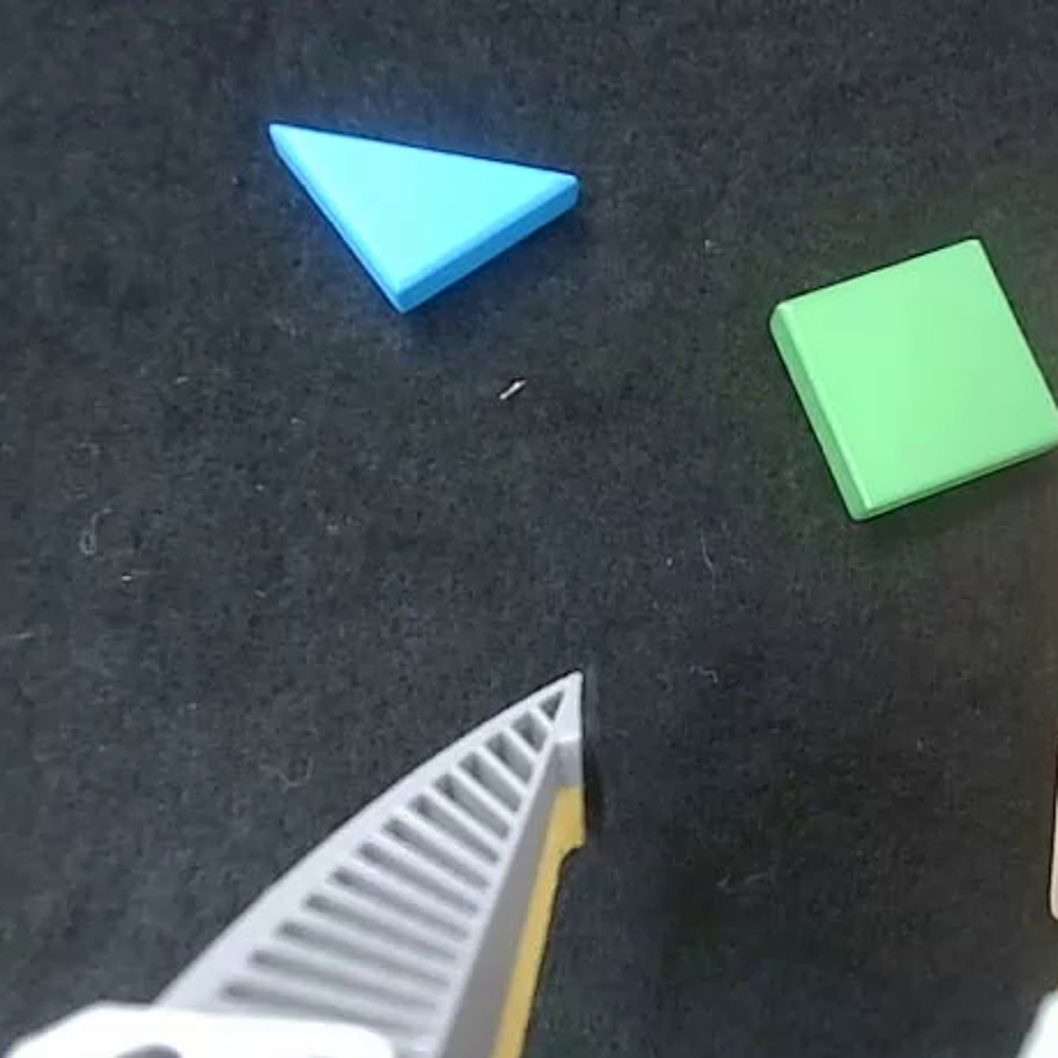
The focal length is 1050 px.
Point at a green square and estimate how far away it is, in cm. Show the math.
Pixel: (920, 372)
Edges: (810, 421), (1022, 331)
Span in the image = √((1022 − 810)² + (421 − 331)²) = 230 px
Real span ≈ 3.6 cm
Depth = focal length × real span ÷ span in the image = 1050 × 3.6 ÷ 230 = 16.4 cm
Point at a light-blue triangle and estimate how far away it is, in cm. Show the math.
Pixel: (425, 206)
Edges: (399, 312), (427, 148)
Span in the image = √((427 − 399)² + (312 − 148)²) = 166 px
Real span ≈ 2.7 cm
Depth = focal length × real span ÷ span in the image = 1050 × 2.7 ÷ 166 = 17.1 cm
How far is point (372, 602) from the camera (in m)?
0.154
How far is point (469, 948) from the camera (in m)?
0.090
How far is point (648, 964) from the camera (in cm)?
14.7
